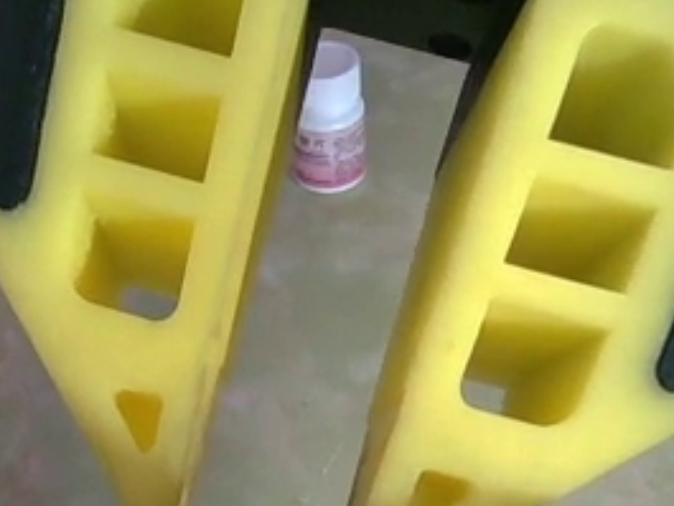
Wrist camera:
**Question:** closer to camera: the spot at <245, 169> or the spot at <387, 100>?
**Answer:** spot at <245, 169>

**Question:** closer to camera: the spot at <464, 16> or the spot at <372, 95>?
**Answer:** spot at <464, 16>

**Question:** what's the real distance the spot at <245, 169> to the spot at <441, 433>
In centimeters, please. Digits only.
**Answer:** 2.9

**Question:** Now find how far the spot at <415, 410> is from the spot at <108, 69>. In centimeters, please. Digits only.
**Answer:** 4.1

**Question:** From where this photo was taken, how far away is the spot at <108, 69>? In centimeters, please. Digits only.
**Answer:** 8.9

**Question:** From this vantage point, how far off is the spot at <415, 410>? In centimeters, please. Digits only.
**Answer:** 9.0

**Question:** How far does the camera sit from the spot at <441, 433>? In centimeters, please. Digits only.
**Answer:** 9.0

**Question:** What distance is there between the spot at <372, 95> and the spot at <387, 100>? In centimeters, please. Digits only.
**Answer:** 0.8

